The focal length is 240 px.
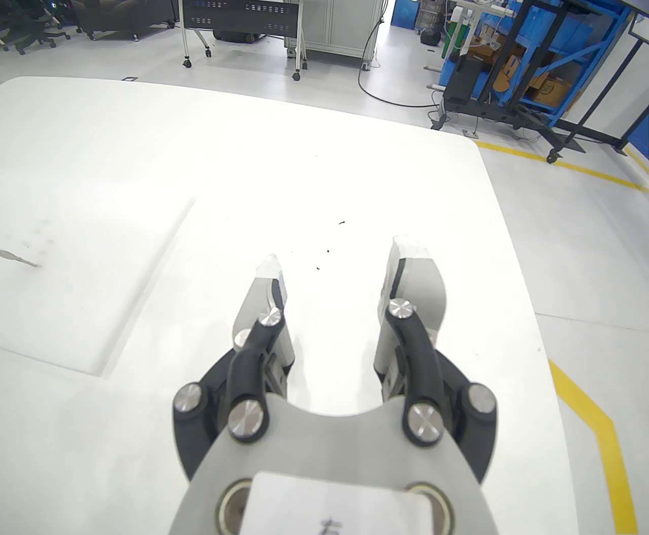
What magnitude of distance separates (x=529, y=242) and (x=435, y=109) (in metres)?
1.563

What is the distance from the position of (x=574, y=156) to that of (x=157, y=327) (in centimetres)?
294.2

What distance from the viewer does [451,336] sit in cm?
22.7

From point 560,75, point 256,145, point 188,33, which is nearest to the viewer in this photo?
point 256,145

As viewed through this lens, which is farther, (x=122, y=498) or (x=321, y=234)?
(x=321, y=234)

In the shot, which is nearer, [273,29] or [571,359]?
[571,359]

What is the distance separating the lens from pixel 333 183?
327 millimetres

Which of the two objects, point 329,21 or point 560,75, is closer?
point 560,75

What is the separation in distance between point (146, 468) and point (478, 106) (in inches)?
97.57

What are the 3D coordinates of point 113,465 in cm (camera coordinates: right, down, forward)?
(-14.8, 14.0, 14.3)

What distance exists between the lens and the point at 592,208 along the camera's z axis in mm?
1525

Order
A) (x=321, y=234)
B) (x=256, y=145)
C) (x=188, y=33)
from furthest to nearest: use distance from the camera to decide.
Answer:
(x=188, y=33)
(x=256, y=145)
(x=321, y=234)

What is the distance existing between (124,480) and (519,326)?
34.9 centimetres

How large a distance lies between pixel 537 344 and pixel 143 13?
4.614m

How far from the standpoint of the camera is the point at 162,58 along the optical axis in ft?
7.584

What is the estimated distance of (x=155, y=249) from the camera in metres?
0.237

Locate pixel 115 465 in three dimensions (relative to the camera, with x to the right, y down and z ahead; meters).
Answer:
(-0.148, 0.140, 0.143)

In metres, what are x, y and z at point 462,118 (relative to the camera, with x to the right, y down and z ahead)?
(1.135, -1.215, 2.106)

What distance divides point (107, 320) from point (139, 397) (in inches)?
2.93

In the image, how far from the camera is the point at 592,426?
29.66 inches

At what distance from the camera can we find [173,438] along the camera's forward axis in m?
0.158

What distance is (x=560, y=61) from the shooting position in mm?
1766

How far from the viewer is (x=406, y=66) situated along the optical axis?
9.323 feet
